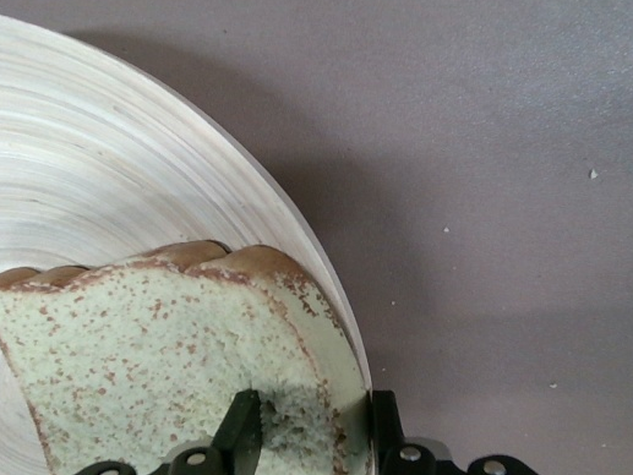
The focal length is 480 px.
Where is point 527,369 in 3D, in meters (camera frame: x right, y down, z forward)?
(0.087, 0.054, 0.189)

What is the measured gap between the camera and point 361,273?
19.3cm

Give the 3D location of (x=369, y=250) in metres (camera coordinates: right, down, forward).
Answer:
(0.021, 0.005, 0.190)

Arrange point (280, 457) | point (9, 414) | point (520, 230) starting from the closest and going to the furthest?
point (280, 457) < point (520, 230) < point (9, 414)

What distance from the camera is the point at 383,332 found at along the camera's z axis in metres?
0.197

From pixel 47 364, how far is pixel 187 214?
0.077 metres

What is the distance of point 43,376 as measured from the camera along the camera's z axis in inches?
7.18

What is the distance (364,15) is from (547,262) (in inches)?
4.60

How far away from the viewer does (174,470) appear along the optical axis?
113 mm

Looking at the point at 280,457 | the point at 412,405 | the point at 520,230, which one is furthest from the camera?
the point at 412,405

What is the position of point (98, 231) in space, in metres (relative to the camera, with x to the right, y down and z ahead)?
(-0.086, -0.002, 0.194)

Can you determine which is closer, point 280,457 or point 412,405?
point 280,457

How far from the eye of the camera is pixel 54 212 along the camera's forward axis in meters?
0.196

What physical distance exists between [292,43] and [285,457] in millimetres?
148

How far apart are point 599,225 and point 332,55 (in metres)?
0.120

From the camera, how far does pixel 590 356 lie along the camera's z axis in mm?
183

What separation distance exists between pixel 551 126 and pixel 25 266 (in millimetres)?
220

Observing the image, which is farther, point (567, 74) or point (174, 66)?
point (174, 66)

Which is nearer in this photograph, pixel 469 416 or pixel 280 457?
pixel 280 457

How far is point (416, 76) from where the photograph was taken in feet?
0.571

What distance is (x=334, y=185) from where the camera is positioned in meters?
0.188

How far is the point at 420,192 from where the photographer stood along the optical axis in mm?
182

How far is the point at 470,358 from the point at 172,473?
0.415 ft
